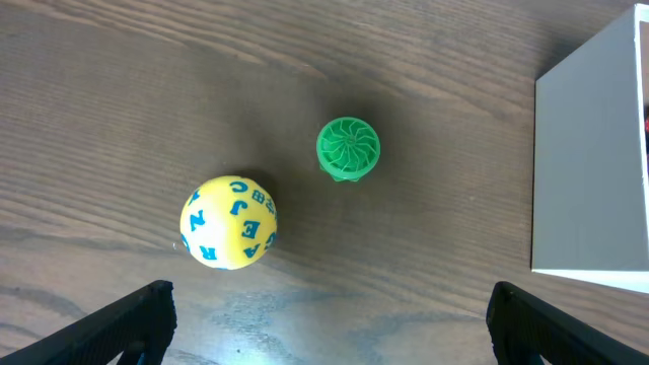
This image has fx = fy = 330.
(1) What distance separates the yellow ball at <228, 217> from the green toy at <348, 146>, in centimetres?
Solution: Roughly 10.9 centimetres.
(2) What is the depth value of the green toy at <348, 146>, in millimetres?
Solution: About 262 millimetres from the camera.
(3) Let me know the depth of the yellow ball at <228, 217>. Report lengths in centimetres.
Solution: 20.7 centimetres or so.
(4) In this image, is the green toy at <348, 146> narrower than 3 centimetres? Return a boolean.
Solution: false
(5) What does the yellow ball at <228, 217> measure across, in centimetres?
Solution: 6.3 centimetres
